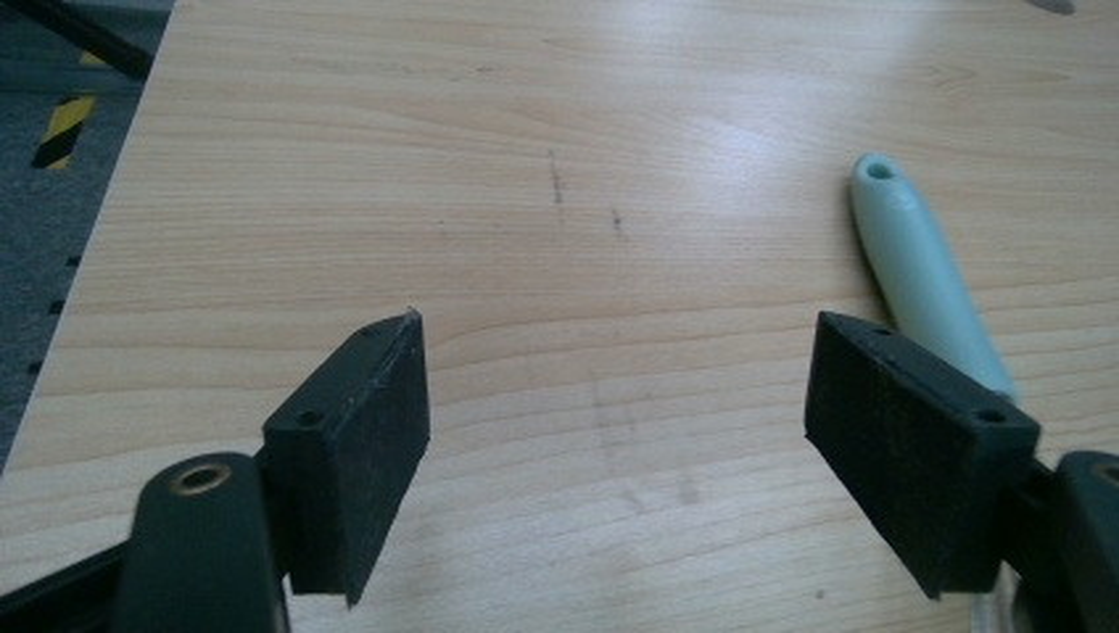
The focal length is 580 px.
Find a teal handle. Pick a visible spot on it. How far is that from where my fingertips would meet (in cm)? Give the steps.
Where the fingertips would meet: at (608, 354), depth ≈ 11.4 cm
Teal handle: at (935, 312), depth ≈ 18.1 cm
Forward = object depth - fingertip depth = 18.1 - 11.4 = 6.7 cm
Right of the fingertips ≈ 11.0 cm
Down from the fingertips ≈ -0.9 cm
Distance = sqrt(forward^2 + right^2 + down^2) = sqrt(6.7^2 + 11.0^2 + (-0.9)^2) = 12.9 cm
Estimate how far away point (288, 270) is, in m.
0.178
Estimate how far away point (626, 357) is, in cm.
18.1
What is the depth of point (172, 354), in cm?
15.7
